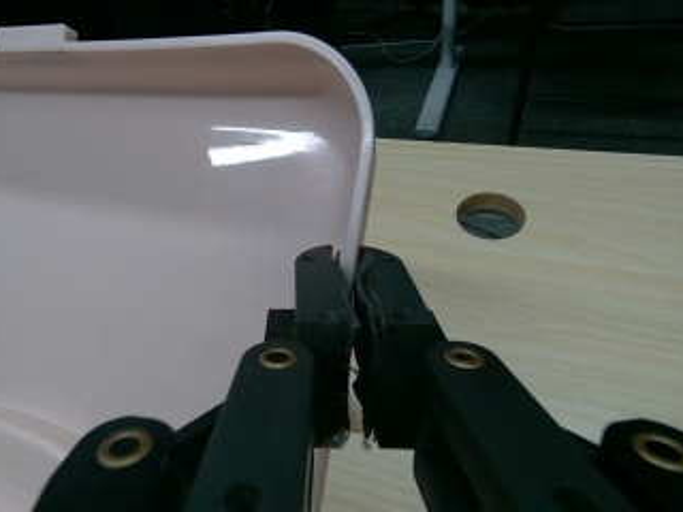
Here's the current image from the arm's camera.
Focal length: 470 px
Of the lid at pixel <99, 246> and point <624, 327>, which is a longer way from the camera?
point <624, 327>
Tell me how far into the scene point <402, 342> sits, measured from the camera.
7.6 cm
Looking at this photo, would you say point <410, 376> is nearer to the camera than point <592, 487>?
no
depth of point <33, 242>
17.4 cm
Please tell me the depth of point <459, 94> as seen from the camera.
156.4 cm
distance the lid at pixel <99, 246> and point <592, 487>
16.9 cm
